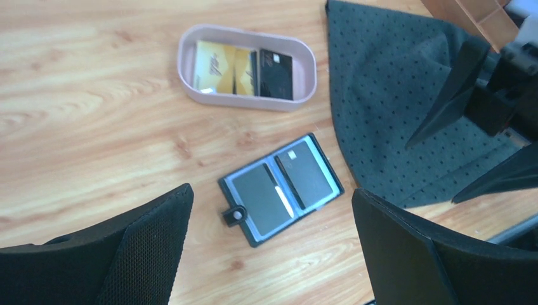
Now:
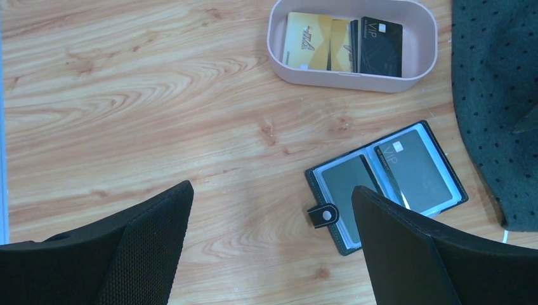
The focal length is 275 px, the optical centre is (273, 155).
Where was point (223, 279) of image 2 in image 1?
hidden
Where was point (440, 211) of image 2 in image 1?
[325, 203]
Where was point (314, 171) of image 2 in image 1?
[226, 179]
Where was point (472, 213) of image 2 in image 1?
[348, 202]
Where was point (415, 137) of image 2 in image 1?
[304, 147]
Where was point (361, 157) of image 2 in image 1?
[264, 165]
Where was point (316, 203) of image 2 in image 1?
[228, 206]
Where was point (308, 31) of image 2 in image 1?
[215, 58]
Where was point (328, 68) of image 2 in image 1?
[234, 91]
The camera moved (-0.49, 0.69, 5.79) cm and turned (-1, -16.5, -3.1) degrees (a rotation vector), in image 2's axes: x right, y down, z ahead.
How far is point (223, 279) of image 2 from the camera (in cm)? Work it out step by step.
In image 1: hidden, so can't triangulate
Estimated depth ~ 30.2 cm
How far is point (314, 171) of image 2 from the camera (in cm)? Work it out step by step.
In image 1: (226, 179)
Lens distortion: small
Without the rotation = (226, 179) rotated by (1, 16.5, 3.1) degrees = (305, 174)
Disparity in x = 305 - 314 = -9 px, too small to triangulate
Estimated depth ~ 31.3 cm
